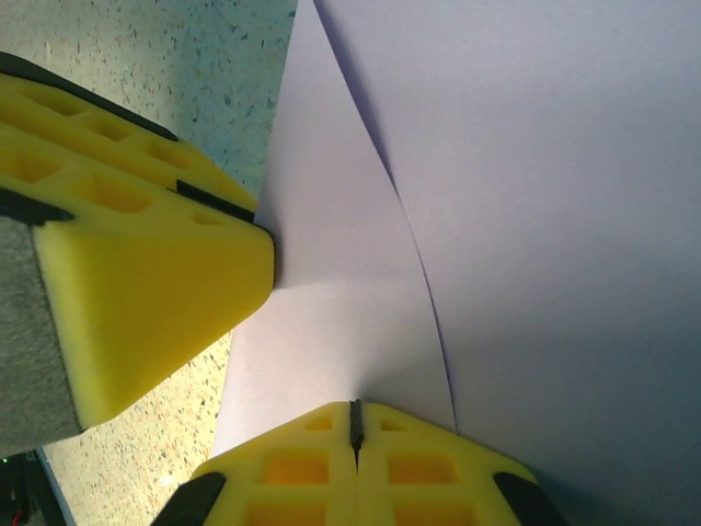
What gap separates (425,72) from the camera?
0.080m

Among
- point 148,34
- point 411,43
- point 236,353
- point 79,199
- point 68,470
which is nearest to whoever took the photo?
point 79,199

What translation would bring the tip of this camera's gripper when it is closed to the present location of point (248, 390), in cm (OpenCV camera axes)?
(-3.0, -0.1, 2.5)

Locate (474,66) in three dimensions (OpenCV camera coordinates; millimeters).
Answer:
(21, -35, 74)

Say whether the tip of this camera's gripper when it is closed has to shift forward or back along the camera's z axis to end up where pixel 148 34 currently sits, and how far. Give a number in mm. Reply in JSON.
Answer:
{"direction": "forward", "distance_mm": 65}

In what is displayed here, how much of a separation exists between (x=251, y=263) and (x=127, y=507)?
20.5 centimetres

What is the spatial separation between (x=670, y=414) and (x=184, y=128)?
0.487ft

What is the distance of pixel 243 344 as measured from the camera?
0.117 meters

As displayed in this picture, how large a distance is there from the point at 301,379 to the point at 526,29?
8.4 cm

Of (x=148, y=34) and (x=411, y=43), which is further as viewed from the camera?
(x=148, y=34)

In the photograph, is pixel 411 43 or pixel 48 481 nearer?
pixel 411 43

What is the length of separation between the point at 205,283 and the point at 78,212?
22 millimetres

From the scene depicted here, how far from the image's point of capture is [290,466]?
2.79 inches

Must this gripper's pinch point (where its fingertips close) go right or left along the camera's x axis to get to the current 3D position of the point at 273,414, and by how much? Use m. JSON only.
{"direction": "left", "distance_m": 0.022}

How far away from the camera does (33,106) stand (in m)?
0.077

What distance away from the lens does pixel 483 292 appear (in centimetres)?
7.6

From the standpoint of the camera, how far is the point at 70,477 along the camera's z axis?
0.291 m

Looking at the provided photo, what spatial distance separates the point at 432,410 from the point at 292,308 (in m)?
0.041

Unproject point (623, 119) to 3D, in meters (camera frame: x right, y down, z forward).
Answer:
(0.038, -0.021, 0.060)

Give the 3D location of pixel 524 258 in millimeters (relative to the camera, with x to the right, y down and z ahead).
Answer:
(28, -2, 71)

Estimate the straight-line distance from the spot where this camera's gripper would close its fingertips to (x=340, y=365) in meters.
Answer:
0.014

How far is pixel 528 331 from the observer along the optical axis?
0.071 metres

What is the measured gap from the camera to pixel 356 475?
0.203 feet

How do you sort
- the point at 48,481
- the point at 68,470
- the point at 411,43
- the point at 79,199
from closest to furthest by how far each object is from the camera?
the point at 79,199
the point at 411,43
the point at 68,470
the point at 48,481

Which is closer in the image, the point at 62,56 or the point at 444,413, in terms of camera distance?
the point at 444,413

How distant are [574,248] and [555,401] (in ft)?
0.082

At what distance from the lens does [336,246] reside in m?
0.096
